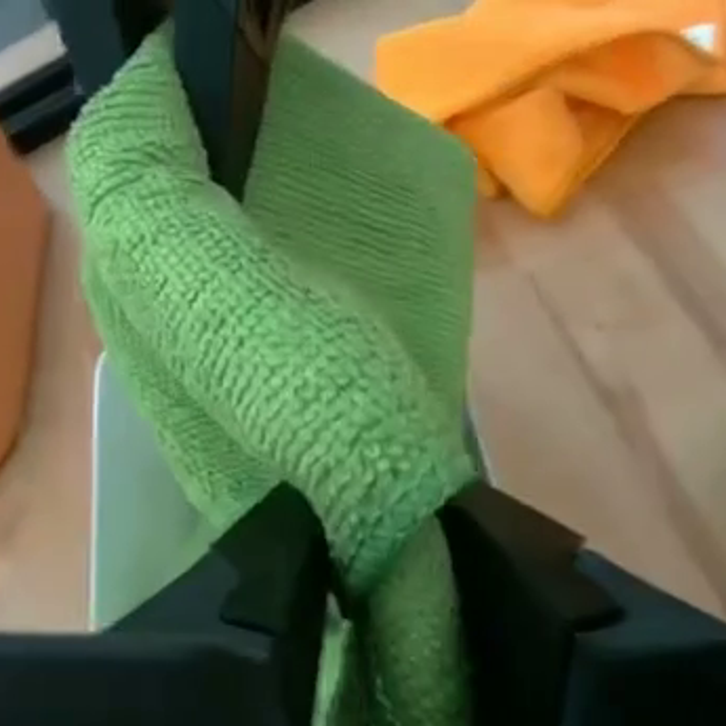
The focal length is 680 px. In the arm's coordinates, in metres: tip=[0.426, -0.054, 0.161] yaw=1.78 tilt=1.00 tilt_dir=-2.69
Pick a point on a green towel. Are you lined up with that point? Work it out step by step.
Green towel: pixel (377, 552)
Going straight down, the gripper lands at: (377, 505)
Offset right in the picture: about 0.005 m
Offset up in the picture: about -0.015 m
Picture right, in the arm's axes = (cos(yaw), sin(yaw)) = (cos(1.78), sin(1.78)) = (-0.208, 0.978)
Picture up, in the arm's axes = (-sin(yaw), cos(yaw)) = (-0.978, -0.208)
Move = offset right * picture right + offset up * picture up = 0.005 * (-0.208, 0.978) + (-0.015) * (-0.978, -0.208) = (0.014, 0.008) m
New position = tip + move = (0.426, -0.054) + (0.014, 0.008) = (0.440, -0.046) m
Distance to move = sqrt(0.014^2 + 0.008^2) = 0.016 m
Lined up (within 0.02 m)? 0.016 < 0.02, so yes
